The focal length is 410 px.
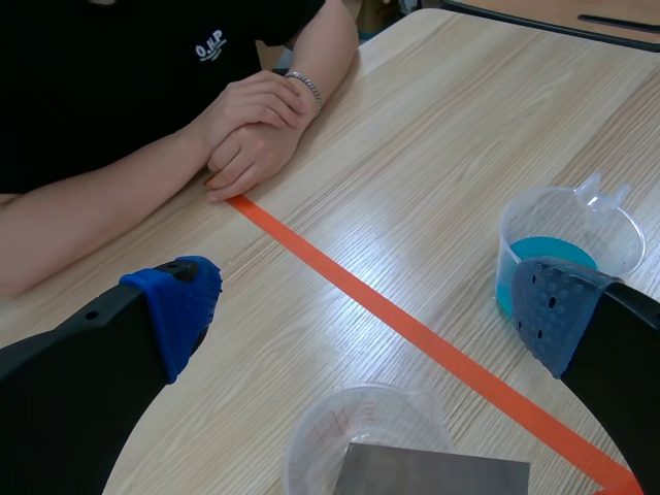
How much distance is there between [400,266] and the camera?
1.289 ft

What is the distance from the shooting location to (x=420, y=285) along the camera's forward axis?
0.377 metres

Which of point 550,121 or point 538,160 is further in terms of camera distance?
point 550,121

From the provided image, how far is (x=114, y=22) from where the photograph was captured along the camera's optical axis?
0.473 meters

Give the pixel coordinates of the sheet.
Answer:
(433, 474)

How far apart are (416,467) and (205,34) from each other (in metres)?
0.592

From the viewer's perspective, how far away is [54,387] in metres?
0.063

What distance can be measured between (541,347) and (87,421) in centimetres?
10.0

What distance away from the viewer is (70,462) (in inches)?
2.64

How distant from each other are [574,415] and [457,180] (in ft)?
0.847

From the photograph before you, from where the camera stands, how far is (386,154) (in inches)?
19.59

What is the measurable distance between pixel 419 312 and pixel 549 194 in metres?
0.142

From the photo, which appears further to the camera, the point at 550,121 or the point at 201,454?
the point at 550,121

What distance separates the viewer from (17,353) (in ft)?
0.198

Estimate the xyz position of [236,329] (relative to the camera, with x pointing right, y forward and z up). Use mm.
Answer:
(-90, 378, -69)

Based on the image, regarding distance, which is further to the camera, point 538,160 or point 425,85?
point 425,85

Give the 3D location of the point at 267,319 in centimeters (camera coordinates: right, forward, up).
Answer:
(-6.1, 38.0, -6.0)

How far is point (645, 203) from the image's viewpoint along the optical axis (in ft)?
1.293
